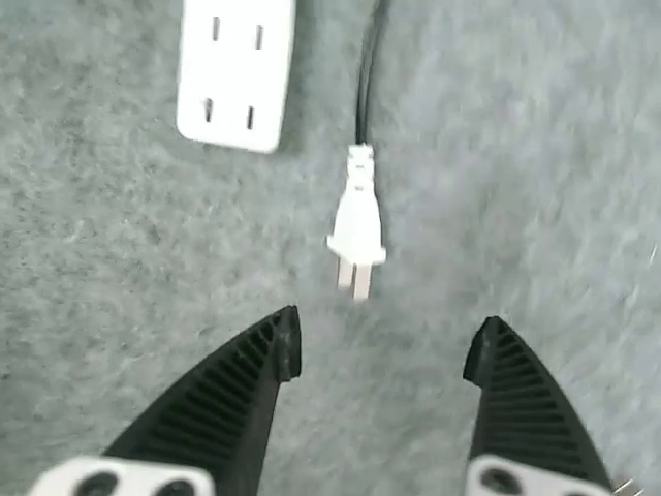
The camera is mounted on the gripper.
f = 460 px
point column 412, row 372 distance from point column 137, row 126 (centimetres) = 15
front-most of point column 637, row 359, point column 238, row 471 = point column 238, row 471
farther one between point column 490, row 427 and point column 174, row 370 = point column 174, row 370
depth reading for point column 137, row 281 (centimetres) = 18
true distance point column 174, row 370 to point column 490, row 427 (centimetres) = 14
point column 137, row 126 camera range (centimetres) = 16
point column 412, row 372 depth (from camera) (centimetres) = 21
